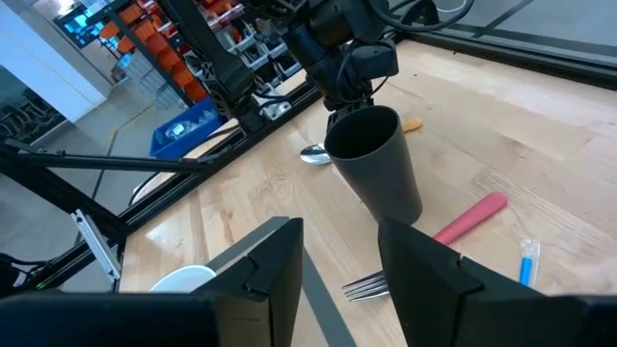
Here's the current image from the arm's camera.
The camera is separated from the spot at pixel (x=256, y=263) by 0.07 metres.
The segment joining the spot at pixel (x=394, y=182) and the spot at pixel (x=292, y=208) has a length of 0.20 metres.
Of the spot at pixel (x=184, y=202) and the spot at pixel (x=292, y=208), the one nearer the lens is the spot at pixel (x=292, y=208).
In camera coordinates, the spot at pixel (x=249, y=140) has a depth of 0.65 metres.
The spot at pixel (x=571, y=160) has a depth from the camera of 0.32 metres.
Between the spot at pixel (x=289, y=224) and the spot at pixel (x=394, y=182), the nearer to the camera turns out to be the spot at pixel (x=289, y=224).
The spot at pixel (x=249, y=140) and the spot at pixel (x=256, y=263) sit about 0.60 metres from each other.
